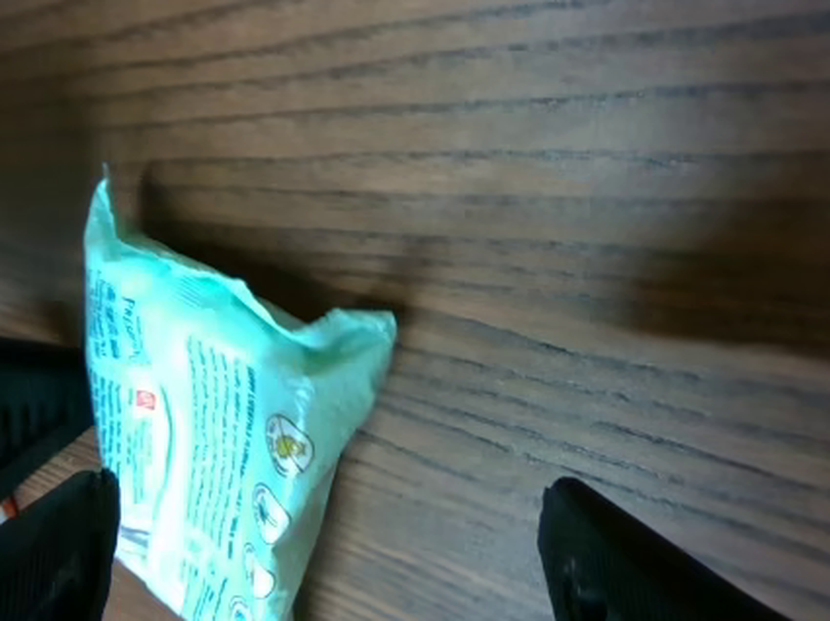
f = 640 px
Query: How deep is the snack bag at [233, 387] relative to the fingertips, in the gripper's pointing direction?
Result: about 3.7 centimeters
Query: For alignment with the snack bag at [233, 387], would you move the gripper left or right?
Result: left
